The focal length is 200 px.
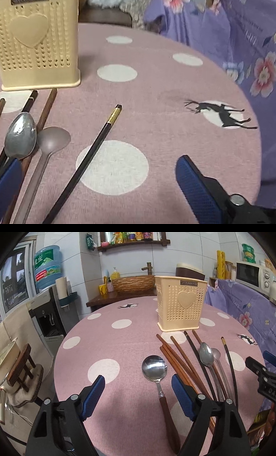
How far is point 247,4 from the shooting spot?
27.53 inches

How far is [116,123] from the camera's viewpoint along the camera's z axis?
0.25 meters

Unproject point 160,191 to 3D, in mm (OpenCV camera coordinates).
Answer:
(23, 73, 178)

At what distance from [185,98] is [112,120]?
0.13 metres

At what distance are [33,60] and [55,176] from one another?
18.0 cm

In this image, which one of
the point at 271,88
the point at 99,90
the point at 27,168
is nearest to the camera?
the point at 27,168

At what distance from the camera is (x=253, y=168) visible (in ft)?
0.68

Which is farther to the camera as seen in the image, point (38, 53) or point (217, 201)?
point (38, 53)

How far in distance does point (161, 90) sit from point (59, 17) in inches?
7.40

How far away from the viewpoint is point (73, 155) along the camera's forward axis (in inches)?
7.86

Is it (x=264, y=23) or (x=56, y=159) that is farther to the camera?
(x=264, y=23)

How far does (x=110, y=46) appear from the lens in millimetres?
473

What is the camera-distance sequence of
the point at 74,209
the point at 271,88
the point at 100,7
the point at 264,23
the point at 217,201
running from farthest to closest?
the point at 100,7 → the point at 264,23 → the point at 271,88 → the point at 74,209 → the point at 217,201

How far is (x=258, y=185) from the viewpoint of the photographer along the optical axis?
7.47 inches

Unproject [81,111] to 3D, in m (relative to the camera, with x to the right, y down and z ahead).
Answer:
(-0.074, 0.000, 0.259)

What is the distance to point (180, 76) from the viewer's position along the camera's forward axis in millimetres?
370

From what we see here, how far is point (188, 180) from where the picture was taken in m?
0.10

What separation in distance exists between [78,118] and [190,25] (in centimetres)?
61.7

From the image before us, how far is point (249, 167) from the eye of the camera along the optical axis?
0.21 m

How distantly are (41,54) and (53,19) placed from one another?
55mm

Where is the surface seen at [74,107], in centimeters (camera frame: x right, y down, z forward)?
(-8.5, -0.6, 26.5)

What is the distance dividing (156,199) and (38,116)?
0.18m

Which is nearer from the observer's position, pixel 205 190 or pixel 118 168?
pixel 205 190
